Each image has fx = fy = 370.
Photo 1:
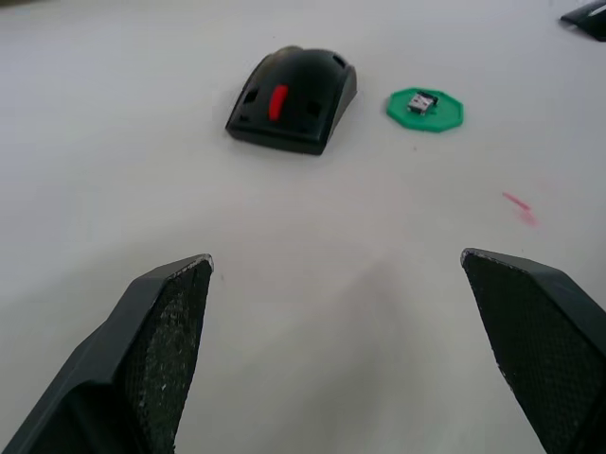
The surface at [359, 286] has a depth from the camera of 14.4 cm.
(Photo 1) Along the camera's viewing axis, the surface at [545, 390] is 6.9 cm out.
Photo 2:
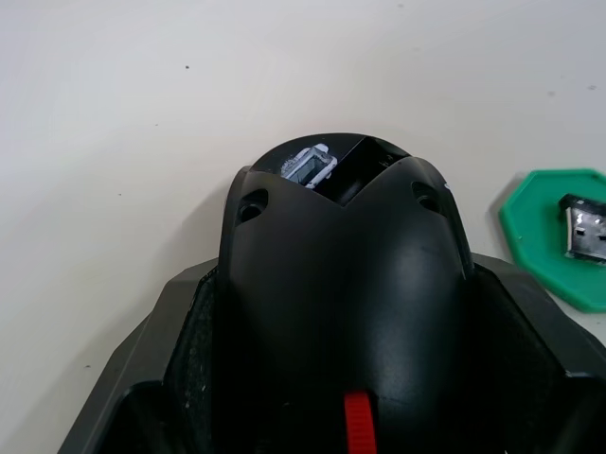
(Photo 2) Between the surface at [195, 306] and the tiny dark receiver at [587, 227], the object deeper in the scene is the tiny dark receiver at [587, 227].
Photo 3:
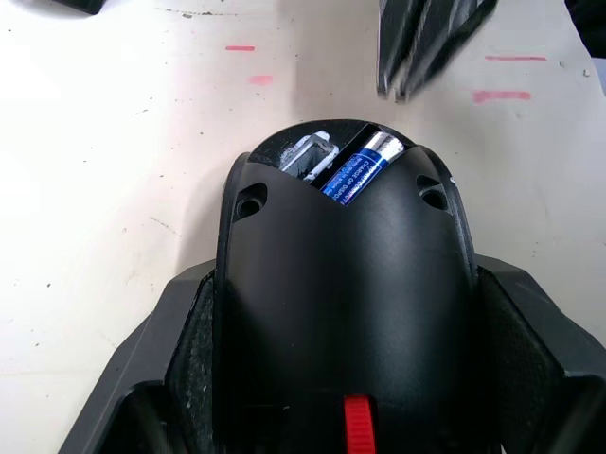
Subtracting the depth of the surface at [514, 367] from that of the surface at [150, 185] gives 5.3 cm.
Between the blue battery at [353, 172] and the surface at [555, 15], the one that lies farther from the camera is the surface at [555, 15].
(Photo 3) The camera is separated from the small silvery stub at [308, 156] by 9.4 cm.
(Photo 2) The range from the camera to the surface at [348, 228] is 8.2 cm.
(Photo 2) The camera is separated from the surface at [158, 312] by 6.9 cm.
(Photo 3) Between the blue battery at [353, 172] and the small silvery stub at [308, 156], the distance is 1.2 cm.
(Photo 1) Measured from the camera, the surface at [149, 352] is 6.3 cm away.
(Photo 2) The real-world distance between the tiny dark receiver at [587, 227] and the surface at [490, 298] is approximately 5.6 cm.
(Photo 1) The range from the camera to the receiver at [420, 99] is 23.0 cm.
